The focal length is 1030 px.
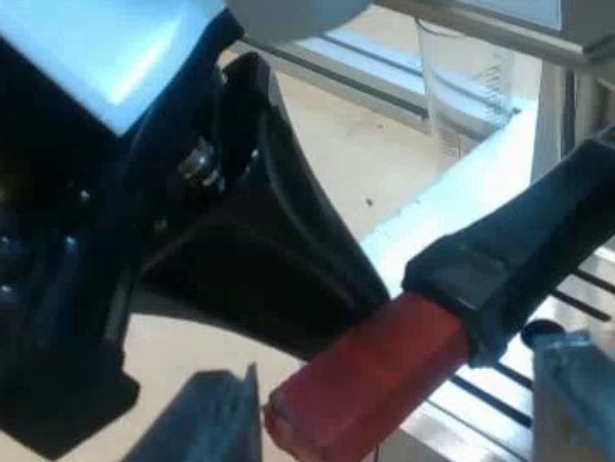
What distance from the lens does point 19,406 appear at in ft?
0.547

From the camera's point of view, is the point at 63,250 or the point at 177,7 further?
the point at 177,7

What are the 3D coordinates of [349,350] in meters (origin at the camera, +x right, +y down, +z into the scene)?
(0.009, 0.027, 0.236)

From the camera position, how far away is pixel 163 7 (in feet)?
0.660

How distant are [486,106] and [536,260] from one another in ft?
0.948

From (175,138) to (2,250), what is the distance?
0.126ft

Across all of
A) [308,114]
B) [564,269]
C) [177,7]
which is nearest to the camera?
[177,7]

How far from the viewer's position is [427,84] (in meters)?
0.546

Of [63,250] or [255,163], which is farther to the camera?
[255,163]

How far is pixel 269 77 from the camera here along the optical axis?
0.795ft

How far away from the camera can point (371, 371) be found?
9.10 inches

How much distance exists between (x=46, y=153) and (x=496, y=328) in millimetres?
113

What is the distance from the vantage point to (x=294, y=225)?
218mm

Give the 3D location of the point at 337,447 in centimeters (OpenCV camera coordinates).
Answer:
(0.6, 4.5, 21.8)

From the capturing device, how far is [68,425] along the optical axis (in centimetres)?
16.9

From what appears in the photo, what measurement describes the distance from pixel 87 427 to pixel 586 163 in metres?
0.166

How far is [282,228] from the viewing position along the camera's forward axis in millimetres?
217

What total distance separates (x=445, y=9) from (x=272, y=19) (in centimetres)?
9.6

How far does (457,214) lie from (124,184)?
0.328 metres

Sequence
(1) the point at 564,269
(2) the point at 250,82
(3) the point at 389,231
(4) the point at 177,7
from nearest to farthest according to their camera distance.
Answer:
1. (4) the point at 177,7
2. (2) the point at 250,82
3. (1) the point at 564,269
4. (3) the point at 389,231

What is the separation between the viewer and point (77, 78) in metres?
0.189

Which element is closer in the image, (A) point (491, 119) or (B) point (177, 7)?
(B) point (177, 7)

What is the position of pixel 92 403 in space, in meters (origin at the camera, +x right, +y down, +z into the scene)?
(-0.034, 0.027, 0.167)
